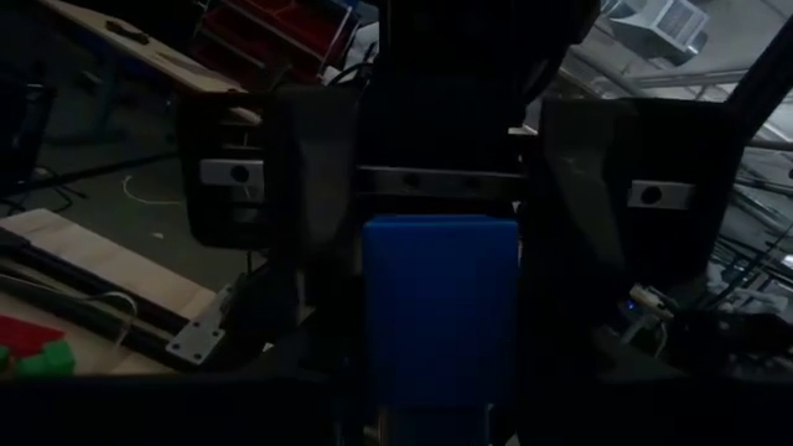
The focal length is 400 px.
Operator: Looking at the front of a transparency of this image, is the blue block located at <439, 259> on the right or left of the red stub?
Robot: right
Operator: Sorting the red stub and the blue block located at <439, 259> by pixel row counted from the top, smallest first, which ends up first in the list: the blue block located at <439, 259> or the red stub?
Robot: the blue block
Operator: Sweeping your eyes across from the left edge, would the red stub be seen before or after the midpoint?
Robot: before
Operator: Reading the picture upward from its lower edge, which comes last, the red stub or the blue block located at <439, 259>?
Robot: the blue block
